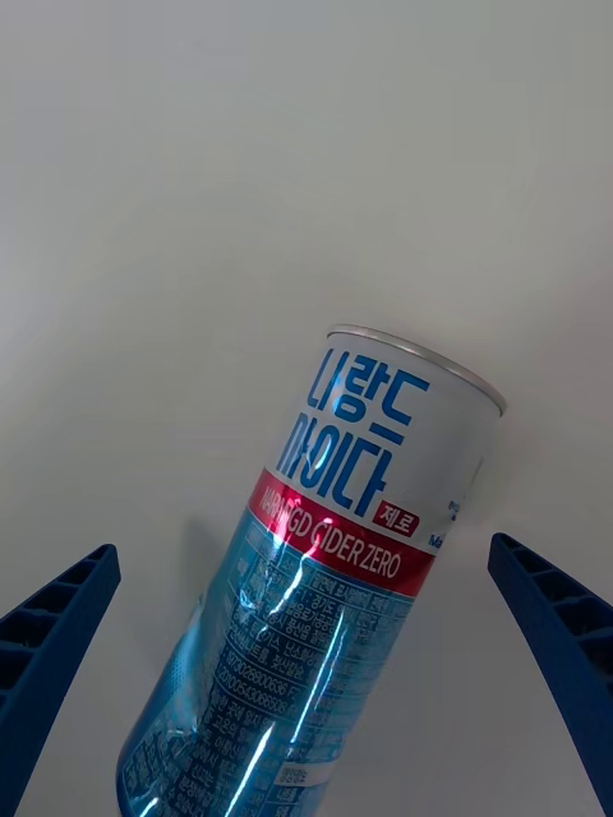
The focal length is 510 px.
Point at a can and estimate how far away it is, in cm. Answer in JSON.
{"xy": [325, 575], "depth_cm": 10.8}
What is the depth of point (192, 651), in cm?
11.6
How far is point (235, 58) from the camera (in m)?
0.20
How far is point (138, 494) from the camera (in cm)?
17.5
